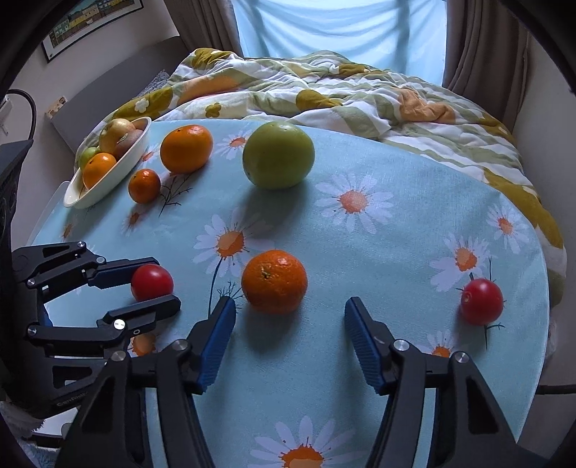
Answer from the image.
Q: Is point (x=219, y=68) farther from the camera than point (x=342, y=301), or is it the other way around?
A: point (x=219, y=68)
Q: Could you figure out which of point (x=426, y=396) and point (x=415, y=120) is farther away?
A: point (x=415, y=120)
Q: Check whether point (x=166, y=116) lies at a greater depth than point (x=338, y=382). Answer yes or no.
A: yes
